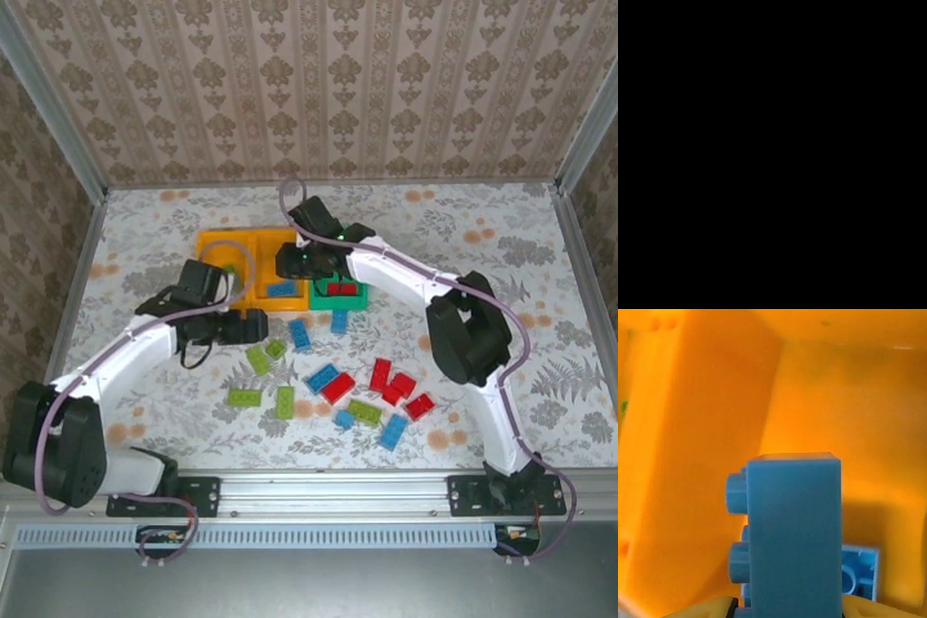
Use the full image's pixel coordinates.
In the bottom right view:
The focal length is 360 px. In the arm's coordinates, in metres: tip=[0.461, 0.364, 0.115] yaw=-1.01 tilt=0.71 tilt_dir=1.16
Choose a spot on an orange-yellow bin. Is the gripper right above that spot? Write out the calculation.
Orange-yellow bin: pixel (878, 374)
Going straight down, the gripper lands at: (784, 612)
Gap right in the image: about 0.013 m
Gap up in the image: about 0.094 m
Image right, in the arm's axes = (cos(yaw), sin(yaw)) = (cos(-1.01), sin(-1.01)) = (0.532, -0.847)
Image up, in the arm's axes = (-sin(yaw), cos(yaw)) = (0.847, 0.532)
Move = gap right * image right + gap up * image up = 0.013 * (0.532, -0.847) + 0.094 * (0.847, 0.532) = (0.087, 0.039) m
Target = tip + move = (0.461, 0.364) + (0.087, 0.039) = (0.548, 0.403) m
Length of the move = sqrt(0.087^2 + 0.039^2) = 0.095 m
Lined up (within 0.02 m)? 0.095 >= 0.02, so no
